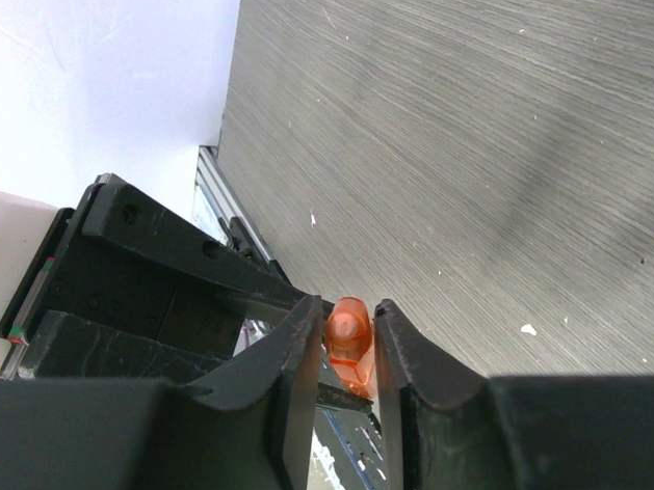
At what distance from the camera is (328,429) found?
19.72 inches

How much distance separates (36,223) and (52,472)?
15.4 centimetres

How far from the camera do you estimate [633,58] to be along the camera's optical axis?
21.3 centimetres

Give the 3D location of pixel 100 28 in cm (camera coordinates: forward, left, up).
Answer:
(65.9, 32.1, 30.9)

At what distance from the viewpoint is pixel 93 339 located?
148mm

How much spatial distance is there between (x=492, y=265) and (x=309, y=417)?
0.21 meters

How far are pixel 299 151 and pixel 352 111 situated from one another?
0.11 m

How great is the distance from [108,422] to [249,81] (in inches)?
25.45

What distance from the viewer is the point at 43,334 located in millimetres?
143

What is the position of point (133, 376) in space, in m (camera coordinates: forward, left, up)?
(0.154, 0.064, -0.044)

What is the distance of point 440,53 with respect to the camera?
323 mm

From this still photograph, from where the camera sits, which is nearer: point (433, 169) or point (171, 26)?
point (433, 169)

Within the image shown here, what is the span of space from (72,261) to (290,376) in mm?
109

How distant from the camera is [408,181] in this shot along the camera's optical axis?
0.36m

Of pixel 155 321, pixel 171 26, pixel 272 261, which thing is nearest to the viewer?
pixel 155 321

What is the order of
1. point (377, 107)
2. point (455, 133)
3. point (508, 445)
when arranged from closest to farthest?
point (508, 445) < point (455, 133) < point (377, 107)

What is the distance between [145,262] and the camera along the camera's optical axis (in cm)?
16.8

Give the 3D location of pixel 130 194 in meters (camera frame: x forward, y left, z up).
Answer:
(0.163, 0.069, 0.018)

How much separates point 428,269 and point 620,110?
0.17 meters

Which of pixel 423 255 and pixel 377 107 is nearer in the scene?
pixel 423 255

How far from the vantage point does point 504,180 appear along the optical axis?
0.28 meters

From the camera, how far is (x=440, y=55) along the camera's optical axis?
1.060 feet

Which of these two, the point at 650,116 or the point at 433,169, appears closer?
the point at 650,116
